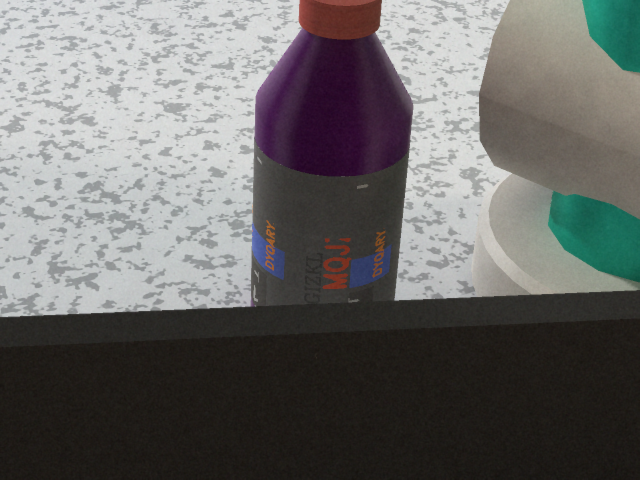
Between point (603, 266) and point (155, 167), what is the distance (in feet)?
0.777

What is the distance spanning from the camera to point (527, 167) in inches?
21.14

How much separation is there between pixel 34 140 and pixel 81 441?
1.347 feet

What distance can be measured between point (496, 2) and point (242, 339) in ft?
2.009

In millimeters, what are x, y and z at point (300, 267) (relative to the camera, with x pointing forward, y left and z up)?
(508, 8, -11)

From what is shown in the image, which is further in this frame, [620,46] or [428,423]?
[620,46]

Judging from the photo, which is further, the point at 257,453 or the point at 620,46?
the point at 620,46

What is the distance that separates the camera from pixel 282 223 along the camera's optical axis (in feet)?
1.645

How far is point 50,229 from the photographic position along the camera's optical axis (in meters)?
0.606

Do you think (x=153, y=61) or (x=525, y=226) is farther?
(x=153, y=61)

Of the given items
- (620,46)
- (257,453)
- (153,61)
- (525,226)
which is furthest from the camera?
(153,61)

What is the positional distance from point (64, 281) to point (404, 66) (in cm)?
27.7

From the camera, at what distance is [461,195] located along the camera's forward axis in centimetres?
64.8

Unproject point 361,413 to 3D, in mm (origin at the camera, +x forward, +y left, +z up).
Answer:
(291, -9, -39)

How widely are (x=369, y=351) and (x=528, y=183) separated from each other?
0.327 m

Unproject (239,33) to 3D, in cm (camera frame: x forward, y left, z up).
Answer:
(79.0, 4.9, 12.5)

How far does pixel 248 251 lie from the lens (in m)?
0.599

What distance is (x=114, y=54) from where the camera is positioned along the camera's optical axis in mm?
758

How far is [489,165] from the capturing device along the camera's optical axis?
67.4 centimetres

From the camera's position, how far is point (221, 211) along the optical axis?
625 millimetres

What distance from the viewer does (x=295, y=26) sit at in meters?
0.802

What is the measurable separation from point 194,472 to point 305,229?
0.212 meters

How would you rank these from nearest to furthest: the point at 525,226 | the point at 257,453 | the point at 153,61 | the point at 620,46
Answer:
the point at 257,453 < the point at 620,46 < the point at 525,226 < the point at 153,61
